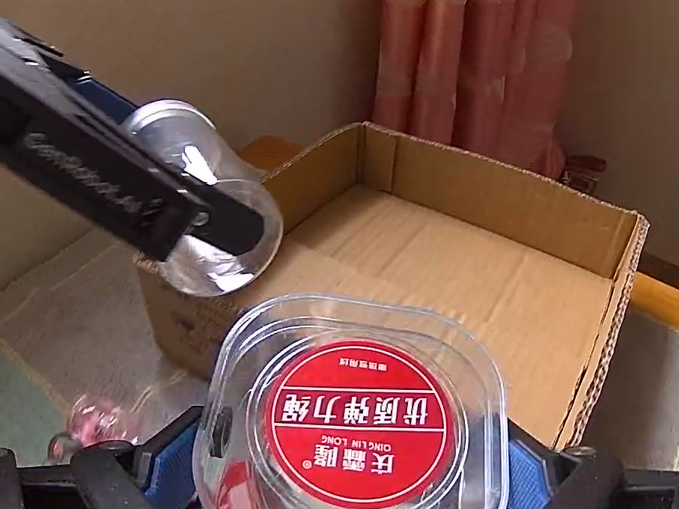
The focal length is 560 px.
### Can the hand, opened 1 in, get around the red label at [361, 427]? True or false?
false

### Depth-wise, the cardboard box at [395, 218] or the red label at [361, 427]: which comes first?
the red label

